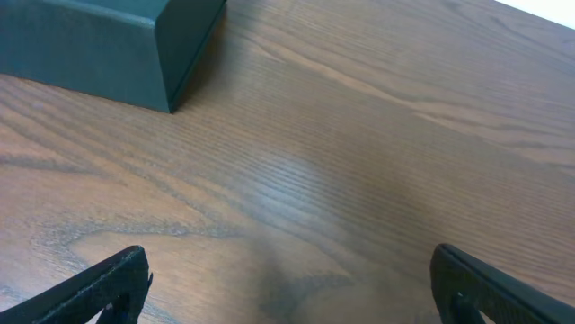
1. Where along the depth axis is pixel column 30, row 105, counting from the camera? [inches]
8.6
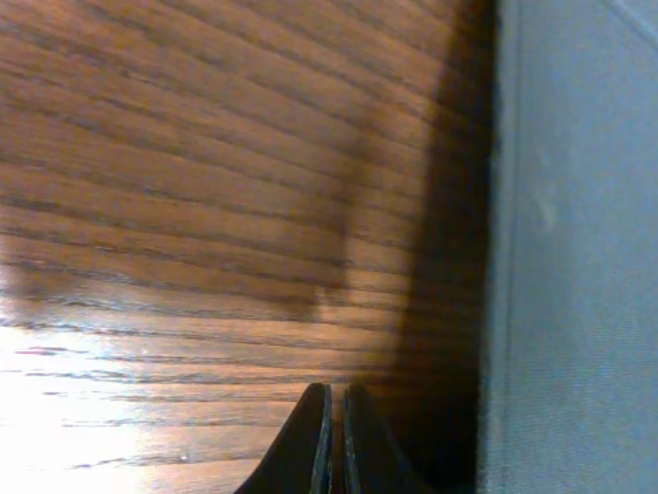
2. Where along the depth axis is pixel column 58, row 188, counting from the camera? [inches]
2.9
